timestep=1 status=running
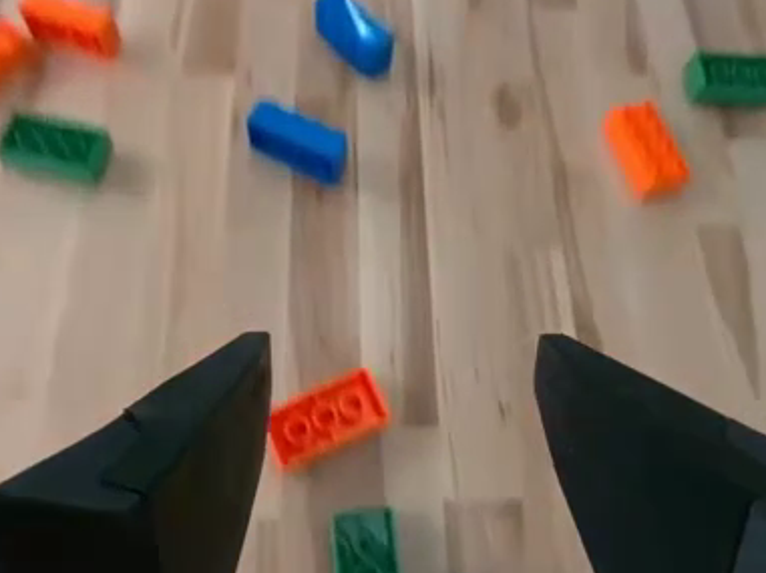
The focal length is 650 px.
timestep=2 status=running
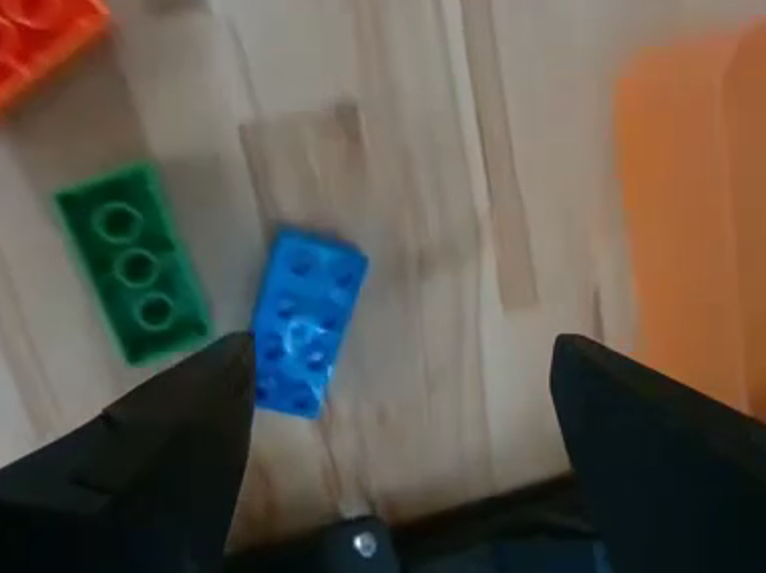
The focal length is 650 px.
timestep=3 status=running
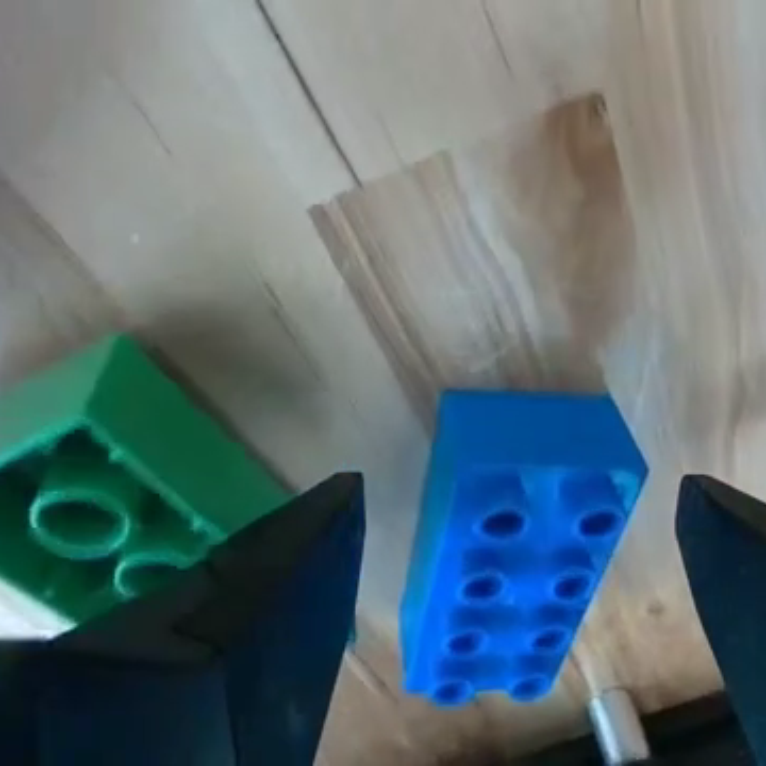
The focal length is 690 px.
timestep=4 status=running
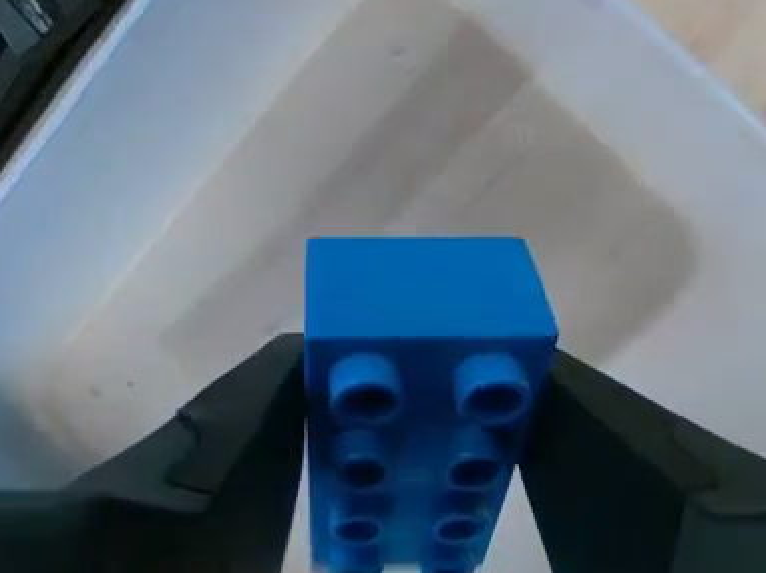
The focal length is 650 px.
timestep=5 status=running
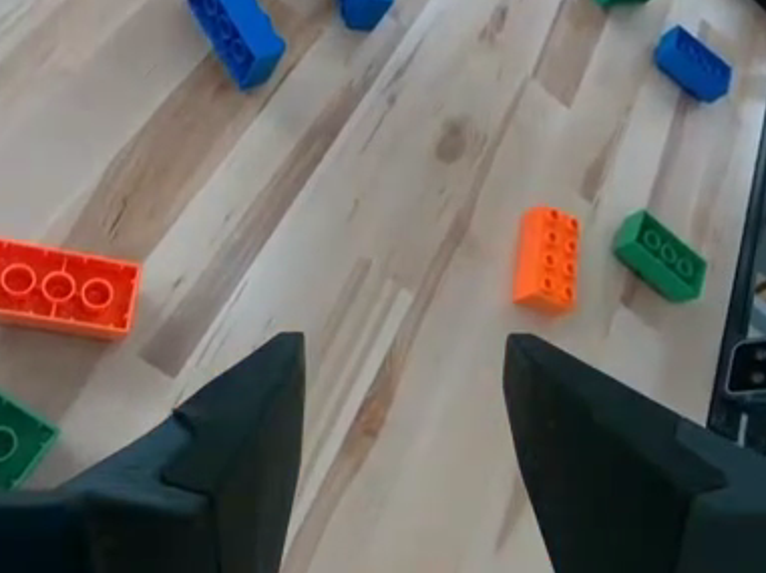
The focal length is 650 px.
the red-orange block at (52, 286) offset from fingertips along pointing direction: 162 mm
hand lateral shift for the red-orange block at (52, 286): 142 mm left
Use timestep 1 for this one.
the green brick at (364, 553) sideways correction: 6 mm left
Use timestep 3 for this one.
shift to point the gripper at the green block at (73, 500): 67 mm left, 7 mm up
